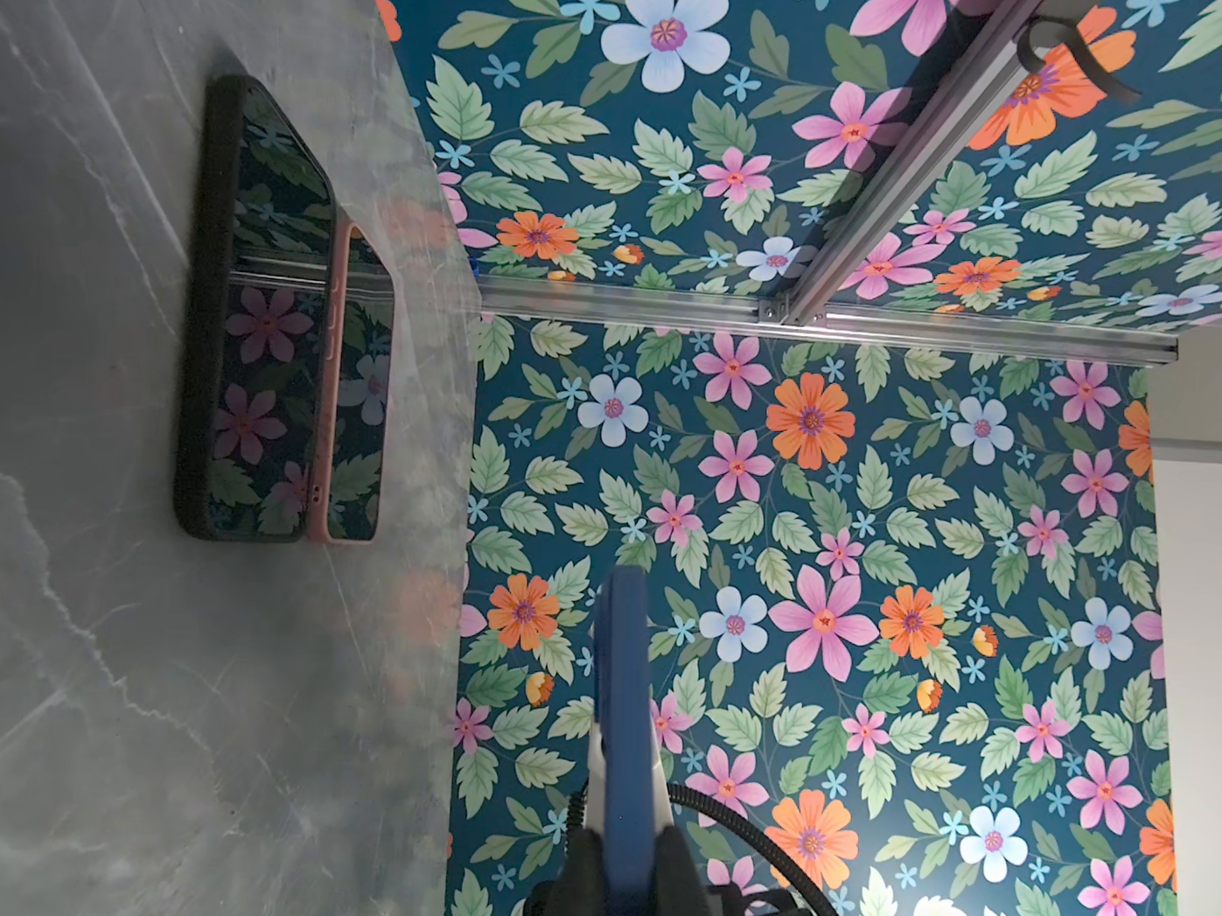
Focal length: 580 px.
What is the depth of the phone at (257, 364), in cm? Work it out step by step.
Real size ≈ 14.9 cm
Endpoints: (240, 540), (282, 112)
Size in pixels = √((282 - 240)² + (540 - 112)²) = 430 px
Depth = focal length × real size / size in pixels = 580 × 14.9 / 430 = 20.1 cm
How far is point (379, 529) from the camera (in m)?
0.377
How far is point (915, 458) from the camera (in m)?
0.766
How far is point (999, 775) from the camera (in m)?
0.748
